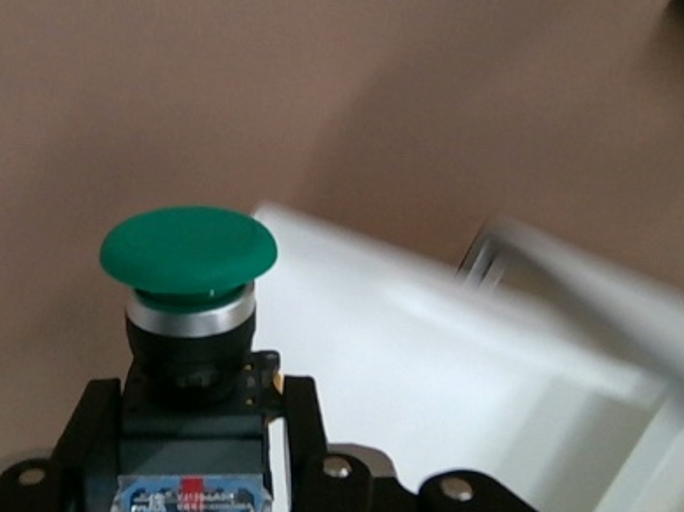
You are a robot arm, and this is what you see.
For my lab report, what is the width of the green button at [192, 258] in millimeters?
36

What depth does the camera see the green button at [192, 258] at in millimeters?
139

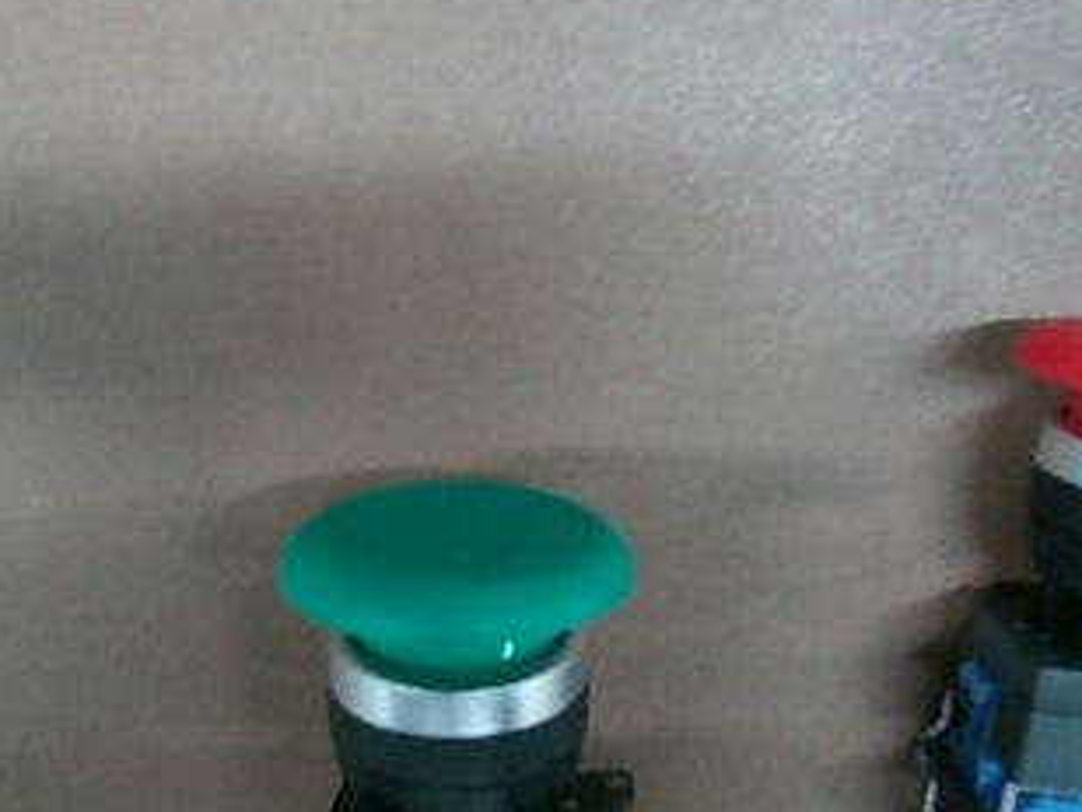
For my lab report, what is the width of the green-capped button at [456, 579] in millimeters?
36

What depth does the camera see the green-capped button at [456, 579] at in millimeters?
138

